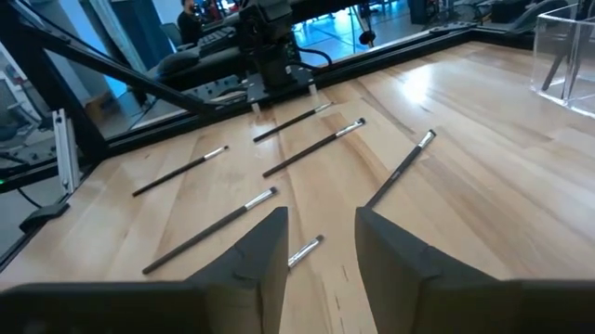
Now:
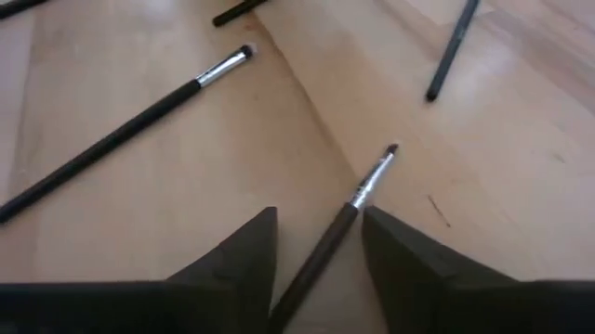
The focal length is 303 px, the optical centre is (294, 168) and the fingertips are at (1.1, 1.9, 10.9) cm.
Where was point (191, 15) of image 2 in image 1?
[254, 171]
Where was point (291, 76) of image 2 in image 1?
[294, 202]
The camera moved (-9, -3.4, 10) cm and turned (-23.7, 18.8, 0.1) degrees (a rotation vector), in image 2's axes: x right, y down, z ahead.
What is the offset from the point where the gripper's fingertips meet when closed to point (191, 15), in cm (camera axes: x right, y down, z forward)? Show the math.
Same point in image 1: (254, 171)
Lens distortion: small
With the camera's turn undone = (254, 171) rotated by (23.7, -18.8, -0.1) degrees = (133, 30)
Parallax in x = 133 - 191 = -58 px
Pixels from centre = 133 - 294 = -161 px
Depth = (focal length * move right - pixels from centre * move ahead) / parallax = (303 * (-9) - (-161) * 10) / (-58) = (-2727 - (-1610)) / (-58) = -1117 / (-58) = 19.3 cm
Right of the camera ≈ -6.7 cm
Down from the camera ≈ -9.9 cm
Offset = (right, down, depth) - fingertips = (-6.7, -9.9, 19.3) - (1.1, 1.9, 10.9) = (-7.8, -11.8, 8.4) cm
Would closing now pinch that exact spot? no
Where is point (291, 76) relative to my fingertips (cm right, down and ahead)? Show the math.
Same point in image 1: (294, 202)
Lens distortion: small
With the camera's turn undone = (294, 202) rotated by (23.7, -18.8, -0.1) degrees = (187, 71)
Parallax in x = 187 - 291 = -104 px
Pixels from centre = 187 - 294 = -107 px
Depth = (focal length * move right - pixels from centre * move ahead) / parallax = (303 * (-9) - (-107) * 10) / (-104) = (-2727 - (-1070)) / (-104) = -1657 / (-104) = 15.9 cm
Right of the camera = (x - centre x) * depth / focal length = (291 - 294) * 15.9 / 303 = -0.2 cm
Down from the camera = (y - centre y) * depth / focal length = (76 - 168) * 15.9 / 303 = -4.8 cm
Offset = (right, down, depth) - fingertips = (-0.2, -4.8, 15.9) - (1.1, 1.9, 10.9) = (-1.3, -6.7, 5.0) cm
Would closing now pinch that exact spot? no
